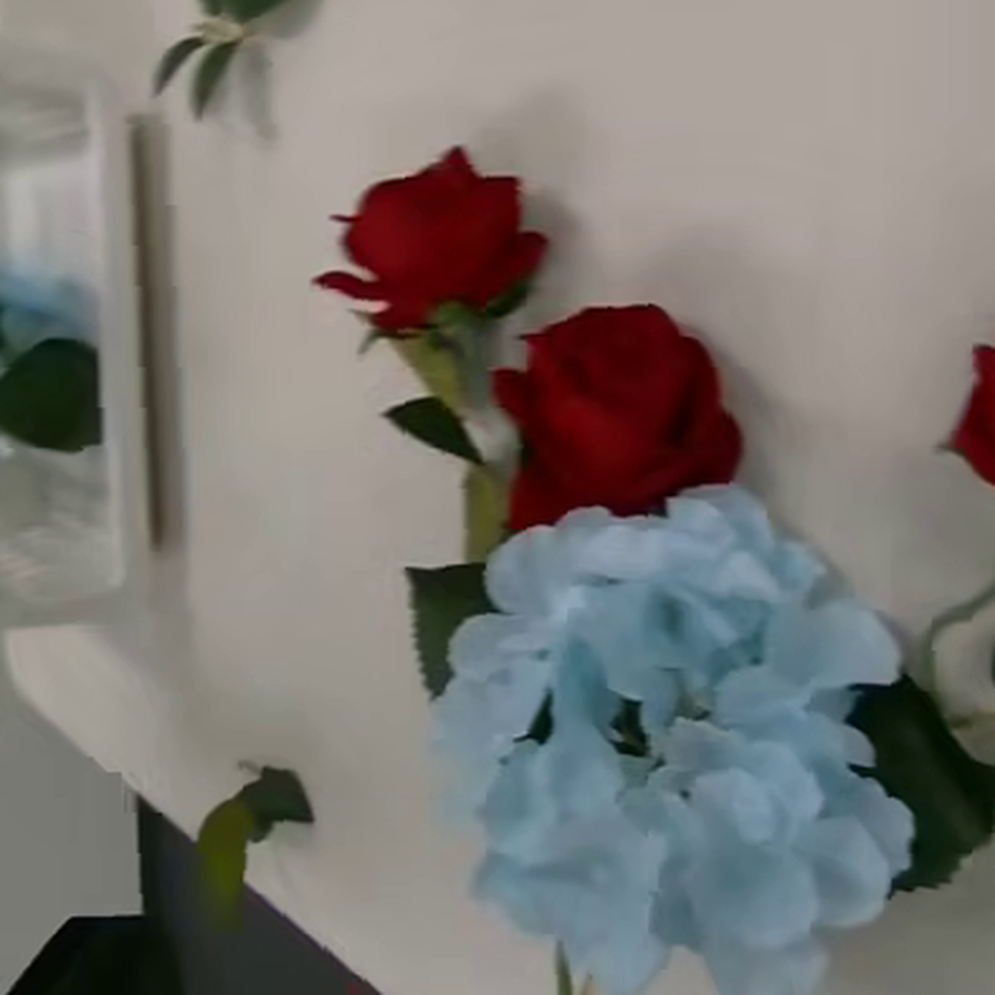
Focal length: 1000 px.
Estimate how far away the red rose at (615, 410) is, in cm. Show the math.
Real size ≈ 7.3 cm
Opposite edges: (518, 425), (721, 395)
Apparent size = sqrt((721 - 518)^2 + (425 - 395)^2) = 205 px
Distance from the camera = focal length * real size / apparent size = 1000 * 7.3 / 205 = 35.6 cm
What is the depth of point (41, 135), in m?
0.741
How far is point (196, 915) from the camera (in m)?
2.669
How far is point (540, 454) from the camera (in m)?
0.361
